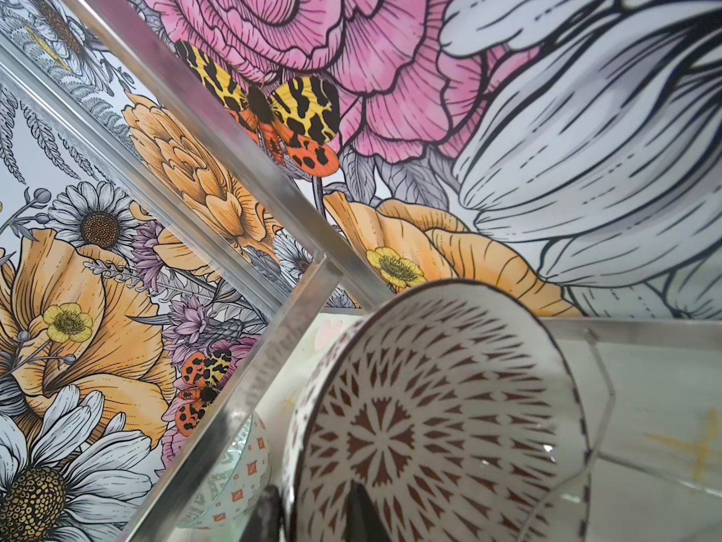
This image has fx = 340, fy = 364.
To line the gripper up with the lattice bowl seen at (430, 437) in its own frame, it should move 2.0 in right and 0.9 in down.
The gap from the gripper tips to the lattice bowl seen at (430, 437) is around 2.7 in.
